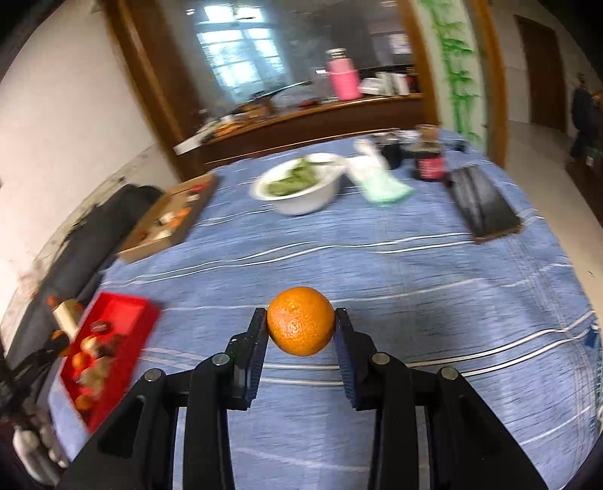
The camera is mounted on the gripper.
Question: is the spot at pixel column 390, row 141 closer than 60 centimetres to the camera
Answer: Yes.

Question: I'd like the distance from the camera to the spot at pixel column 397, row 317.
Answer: The range from the camera to the spot at pixel column 397, row 317 is 19.1 centimetres.

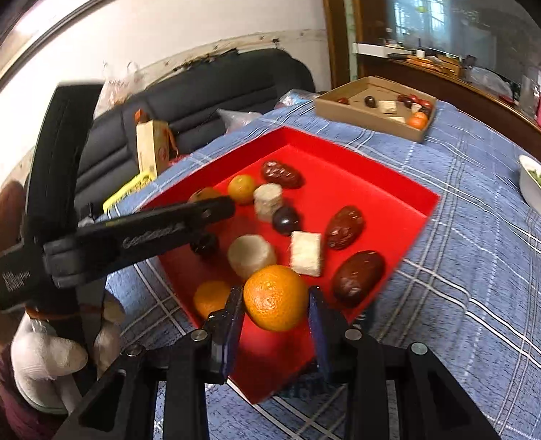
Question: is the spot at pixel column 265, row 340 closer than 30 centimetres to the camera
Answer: Yes.

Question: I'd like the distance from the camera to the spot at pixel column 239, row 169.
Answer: The range from the camera to the spot at pixel column 239, row 169 is 29.8 centimetres.

